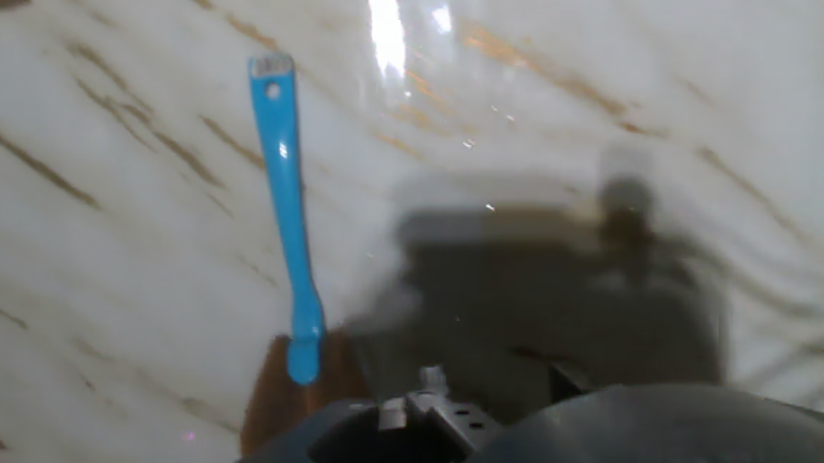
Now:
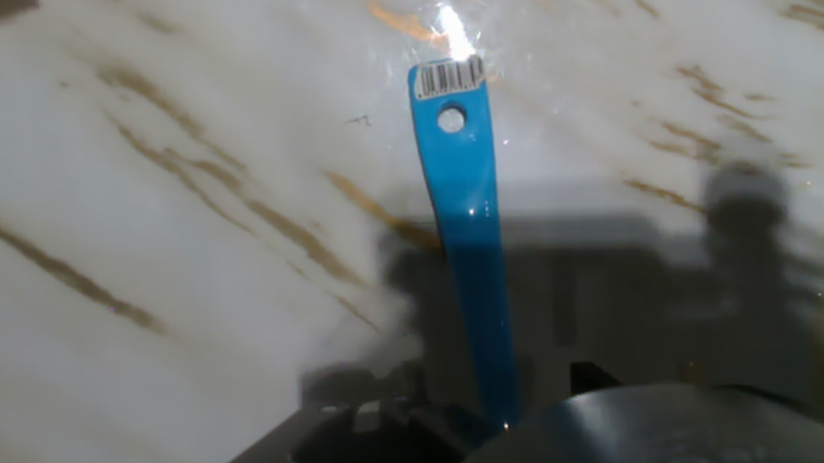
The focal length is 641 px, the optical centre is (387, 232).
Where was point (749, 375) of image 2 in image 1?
[442, 250]
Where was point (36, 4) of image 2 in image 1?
[29, 2]
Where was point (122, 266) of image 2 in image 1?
[77, 166]
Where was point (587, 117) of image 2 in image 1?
[353, 93]
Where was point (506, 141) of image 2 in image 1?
[307, 104]
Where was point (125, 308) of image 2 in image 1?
[78, 192]
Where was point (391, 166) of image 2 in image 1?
[240, 115]
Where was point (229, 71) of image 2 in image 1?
[144, 51]
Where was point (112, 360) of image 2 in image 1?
[69, 223]
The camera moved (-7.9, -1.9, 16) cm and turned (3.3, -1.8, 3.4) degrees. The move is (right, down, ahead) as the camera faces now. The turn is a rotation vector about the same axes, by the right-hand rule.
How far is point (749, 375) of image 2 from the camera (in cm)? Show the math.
Match in image 1: (442, 250)
Lens distortion: small
With the camera's turn undone = (442, 250) rotated by (-3.3, 1.8, -3.4) degrees = (465, 283)
Shift in x = 465 - 749 = -284 px
Pixels from centre = 465 - 387 = 78 px
Depth = (focal length * move right - pixels from centre * move ahead) / shift = (641 * (-7.9) - 78 * 16) / (-284) = (-5063.9 - 1248) / (-284) = -6311.9 / (-284) = 22.2 cm
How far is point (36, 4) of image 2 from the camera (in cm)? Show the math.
Match in image 1: (29, 2)
Lens distortion: small
With the camera's turn undone = (29, 2) rotated by (-3.3, 1.8, -3.4) degrees = (50, 66)
Shift in y = 66 - 4 = 62 px
Pixels from centre = 66 - 232 = -166 px
Depth = (focal length * move down - pixels from centre * move ahead) / shift = (641 * (-1.9) - (-166) * 16) / 62 = (-1217.9 - (-2656)) / 62 = 1438.1 / 62 = 23.2 cm
